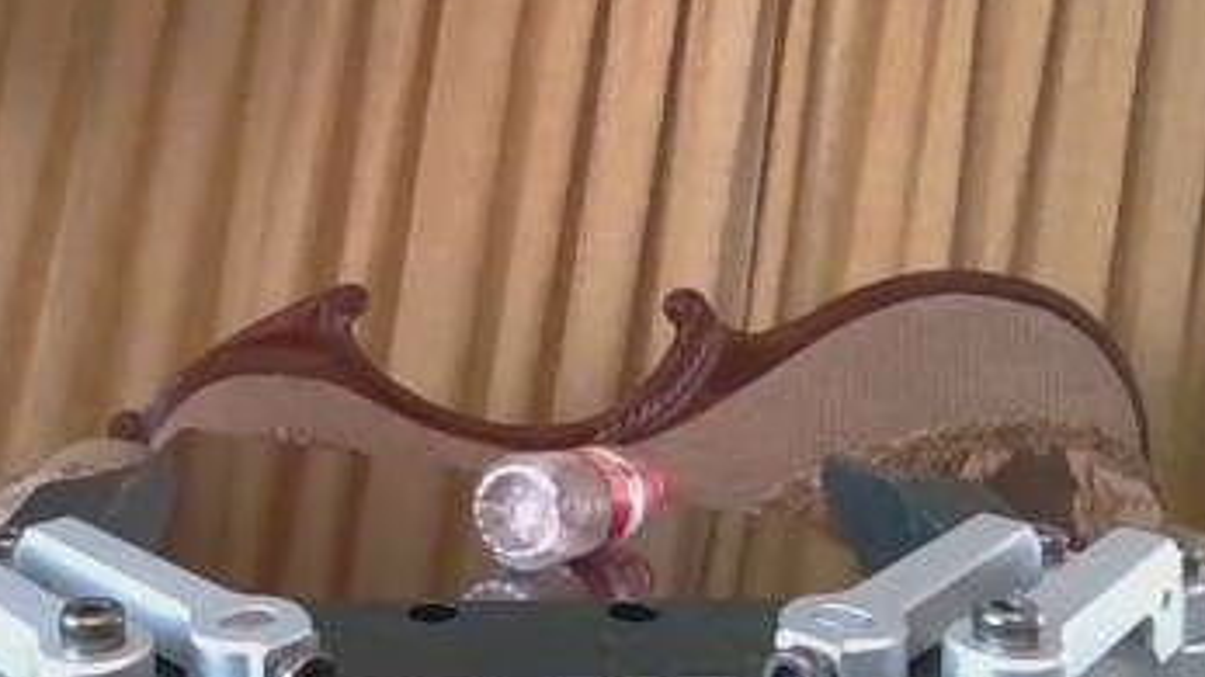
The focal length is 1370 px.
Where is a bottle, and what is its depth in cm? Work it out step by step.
Location: (546, 512)
Edge pixels: (564, 454), (575, 558)
Span in pixels = √((575 - 564)² + (558 - 454)²) = 105 px
True span ≈ 5.7 cm
Depth = focal length × true span / span in pixels = 1370 × 5.7 / 105 = 74.4 cm
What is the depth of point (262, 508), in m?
0.80
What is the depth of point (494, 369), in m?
2.78
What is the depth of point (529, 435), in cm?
219.8
